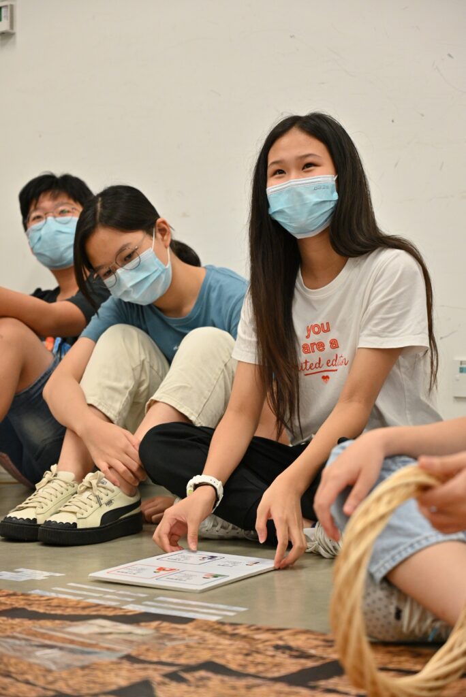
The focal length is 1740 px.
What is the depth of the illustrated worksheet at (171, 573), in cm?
313.7
